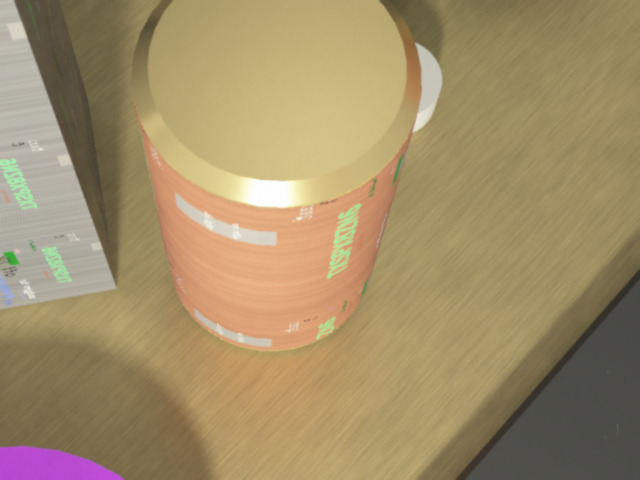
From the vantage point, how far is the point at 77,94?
1.079 feet

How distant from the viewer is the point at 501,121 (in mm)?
384

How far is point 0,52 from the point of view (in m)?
0.22

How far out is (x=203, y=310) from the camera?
32.8 cm

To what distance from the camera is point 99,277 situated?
1.118ft

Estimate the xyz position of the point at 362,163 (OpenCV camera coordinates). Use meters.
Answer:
(0.009, -0.017, 0.241)

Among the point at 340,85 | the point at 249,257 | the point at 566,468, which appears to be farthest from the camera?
the point at 566,468

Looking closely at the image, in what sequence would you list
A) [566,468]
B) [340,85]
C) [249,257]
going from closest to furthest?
[340,85]
[249,257]
[566,468]

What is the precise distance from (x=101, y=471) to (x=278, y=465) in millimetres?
56

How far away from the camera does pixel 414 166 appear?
376mm

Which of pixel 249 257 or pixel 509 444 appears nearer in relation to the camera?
pixel 249 257

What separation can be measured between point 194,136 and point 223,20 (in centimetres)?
3.0

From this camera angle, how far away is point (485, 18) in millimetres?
399

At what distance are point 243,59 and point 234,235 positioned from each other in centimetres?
4.1

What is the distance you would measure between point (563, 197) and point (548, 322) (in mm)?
45

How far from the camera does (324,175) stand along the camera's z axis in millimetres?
238

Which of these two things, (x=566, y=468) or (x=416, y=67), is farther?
(x=566, y=468)

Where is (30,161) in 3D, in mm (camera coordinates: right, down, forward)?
(-68, -19, 262)

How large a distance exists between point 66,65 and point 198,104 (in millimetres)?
78

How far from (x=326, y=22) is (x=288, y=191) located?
1.67 inches

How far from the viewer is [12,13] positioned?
0.677ft

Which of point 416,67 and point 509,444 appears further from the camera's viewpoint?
point 509,444

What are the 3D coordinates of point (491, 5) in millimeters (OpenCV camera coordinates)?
(62, -85, 401)
